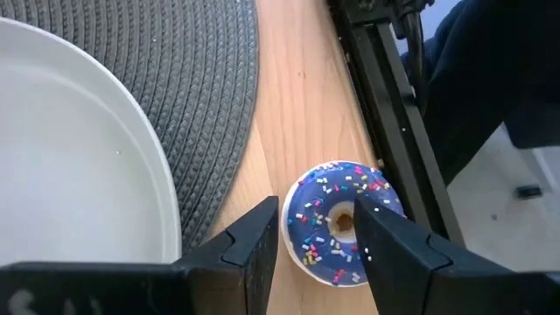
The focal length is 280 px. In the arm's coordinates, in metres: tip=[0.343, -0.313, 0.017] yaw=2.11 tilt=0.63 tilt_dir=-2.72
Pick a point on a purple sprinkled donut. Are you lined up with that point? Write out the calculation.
Purple sprinkled donut: at (327, 229)
Going straight down, the gripper lands at: (306, 211)
Error right in the picture ≈ 0.008 m
Error up in the picture ≈ -0.007 m
Picture right, in the arm's axes = (cos(yaw), sin(yaw)) = (cos(2.11), sin(2.11)) = (-0.513, 0.858)
Picture up, in the arm's axes = (-sin(yaw), cos(yaw)) = (-0.858, -0.513)
Move = error right × picture right + error up × picture up = 0.008 × (-0.513, 0.858) + (-0.007) × (-0.858, -0.513) = (0.002, 0.010) m
New position = tip + move = (0.343, -0.313) + (0.002, 0.010) = (0.345, -0.303) m
Distance to move = √(0.002² + 0.010²) = 0.010 m
Lined up (within 0.02 m)? 0.010 < 0.02, so yes
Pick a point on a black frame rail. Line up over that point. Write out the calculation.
Black frame rail: at (394, 96)
Going straight down, the gripper lands at: (306, 211)
Error right in the picture ≈ 0.046 m
Error up in the picture ≈ 0.058 m
Picture right, in the arm's axes = (cos(yaw), sin(yaw)) = (cos(2.11), sin(2.11)) = (-0.513, 0.858)
Picture up, in the arm's axes = (-sin(yaw), cos(yaw)) = (-0.858, -0.513)
Move = error right × picture right + error up × picture up = 0.046 × (-0.513, 0.858) + 0.058 × (-0.858, -0.513) = (-0.073, 0.010) m
New position = tip + move = (0.343, -0.313) + (-0.073, 0.010) = (0.270, -0.303) m
Distance to move = √((-0.073)² + 0.010²) = 0.074 m
Lined up before the move (within 0.02 m)? 0.074 ≥ 0.02, so no
